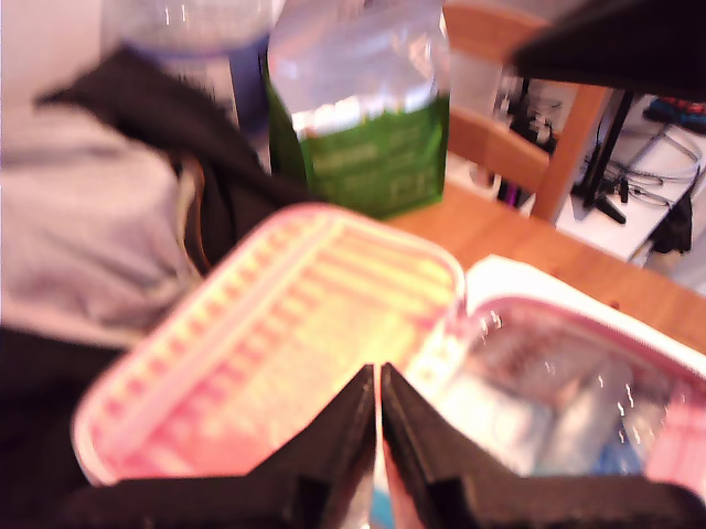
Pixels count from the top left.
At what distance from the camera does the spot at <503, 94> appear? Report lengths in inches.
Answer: Roughly 48.2 in.
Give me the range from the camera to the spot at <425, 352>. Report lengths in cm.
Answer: Roughly 31.6 cm.
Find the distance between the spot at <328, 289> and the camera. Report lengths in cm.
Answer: Roughly 38.1 cm.
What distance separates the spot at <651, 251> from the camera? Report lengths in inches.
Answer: Roughly 47.6 in.
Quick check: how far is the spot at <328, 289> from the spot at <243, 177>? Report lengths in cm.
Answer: Roughly 13.0 cm.
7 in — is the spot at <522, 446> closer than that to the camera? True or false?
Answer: False.
